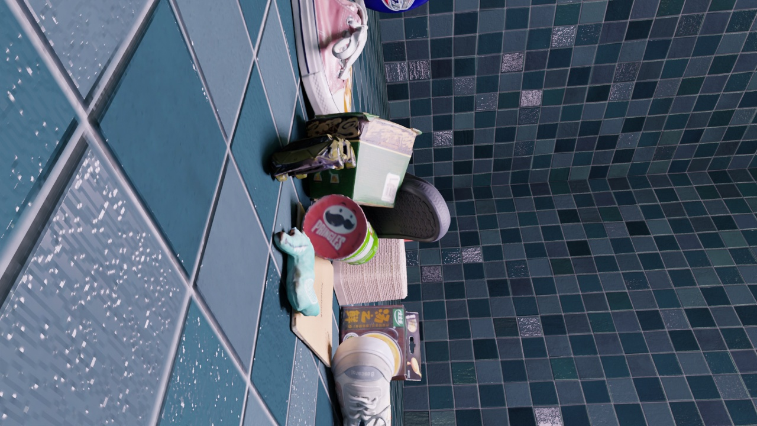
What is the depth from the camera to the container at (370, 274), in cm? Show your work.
Edge pixels: (333, 272), (406, 272)
Actual size across the view ≈ 11.7 cm
Size in pixels = 406 - 333 = 73 px
Focal length ≈ 540 px
Distance from the camera = focal length * actual size / size in pixels = 540 * 11.7 / 73 = 86.5 cm
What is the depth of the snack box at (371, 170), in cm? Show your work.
Edge pixels: (306, 132), (421, 132)
Actual size across the view ≈ 14.6 cm
Size in pixels = 421 - 306 = 115 px
Distance from the camera = focal length * actual size / size in pixels = 540 * 14.6 / 115 = 68.6 cm
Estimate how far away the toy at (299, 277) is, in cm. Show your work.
Edge pixels: (291, 228), (312, 316)
Actual size across the view ≈ 9.1 cm
Size in pixels = sqrt((312 - 291)^2 + (316 - 228)^2) = 90 px
Distance from the camera = focal length * actual size / size in pixels = 540 * 9.1 / 90 = 54.6 cm
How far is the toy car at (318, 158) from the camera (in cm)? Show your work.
Edge pixels: (270, 166), (353, 149)
Actual size across the view ≈ 8.8 cm
Size in pixels = sqrt((353 - 270)^2 + (166 - 149)^2) = 85 px
Distance from the camera = focal length * actual size / size in pixels = 540 * 8.8 / 85 = 55.9 cm
